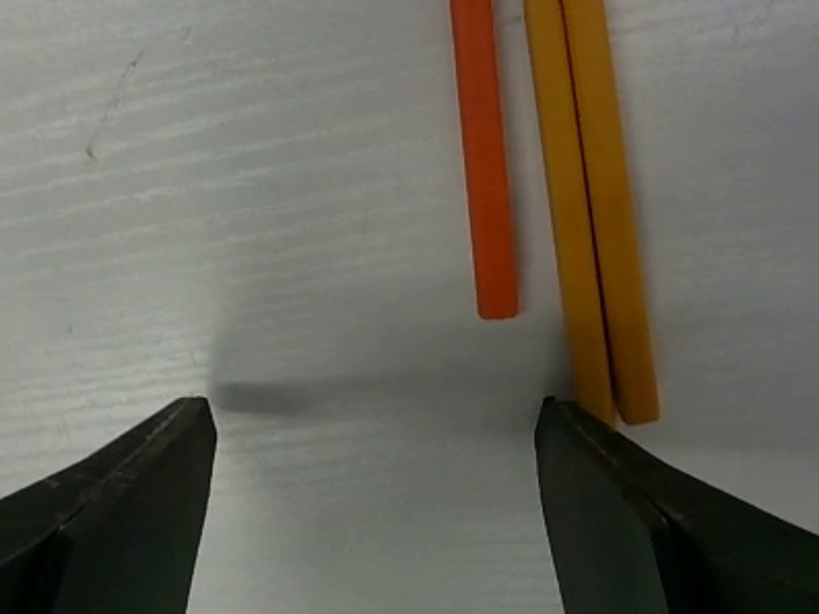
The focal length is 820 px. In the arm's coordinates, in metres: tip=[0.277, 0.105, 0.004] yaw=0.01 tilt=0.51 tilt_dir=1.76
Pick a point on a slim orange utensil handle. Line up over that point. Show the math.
Slim orange utensil handle: pixel (489, 264)
Spot straight below the gripper: (371, 413)
Error right in the picture ~ 0.020 m
Error up in the picture ~ 0.031 m
Picture right, in the arm's axes = (cos(yaw), sin(yaw)) = (cos(0.01), sin(0.01)) = (1.000, 0.010)
Picture up, in the arm's axes = (-sin(yaw), cos(yaw)) = (-0.010, 1.000)
Move = error right * picture right + error up * picture up = 0.020 * (1.000, 0.010) + 0.031 * (-0.010, 1.000) = (0.020, 0.031) m
Target = tip + move = (0.277, 0.105) + (0.020, 0.031) = (0.297, 0.136) m
Distance to move = sqrt(0.020**2 + 0.031**2) = 0.037 m
Already lined up (within 0.02 m)? 0.037 >= 0.02, so no
